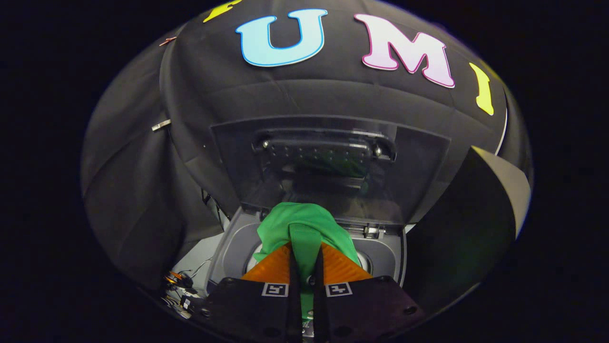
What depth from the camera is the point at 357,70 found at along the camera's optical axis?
1.109 ft

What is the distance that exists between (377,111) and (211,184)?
93.0 centimetres

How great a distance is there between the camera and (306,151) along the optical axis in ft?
0.62

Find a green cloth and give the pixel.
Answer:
(297, 226)

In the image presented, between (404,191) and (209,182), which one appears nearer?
(404,191)

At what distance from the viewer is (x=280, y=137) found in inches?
7.49

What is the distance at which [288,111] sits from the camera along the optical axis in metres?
0.47

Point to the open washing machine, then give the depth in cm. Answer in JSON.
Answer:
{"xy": [228, 247], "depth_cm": 25.9}

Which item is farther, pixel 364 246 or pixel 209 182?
pixel 209 182

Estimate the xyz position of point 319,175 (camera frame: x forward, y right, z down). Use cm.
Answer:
(21.8, 1.5, -0.4)

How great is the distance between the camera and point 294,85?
40.8cm

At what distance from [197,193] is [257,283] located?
3.367ft

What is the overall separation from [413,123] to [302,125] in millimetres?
450

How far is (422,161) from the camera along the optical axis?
6.48 inches

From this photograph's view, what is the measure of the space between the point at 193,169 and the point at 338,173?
853 mm

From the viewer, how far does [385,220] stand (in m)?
0.26

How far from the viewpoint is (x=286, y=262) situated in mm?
101

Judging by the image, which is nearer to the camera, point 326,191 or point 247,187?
point 326,191

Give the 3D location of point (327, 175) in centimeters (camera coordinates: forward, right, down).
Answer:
(21.4, 2.5, -0.5)
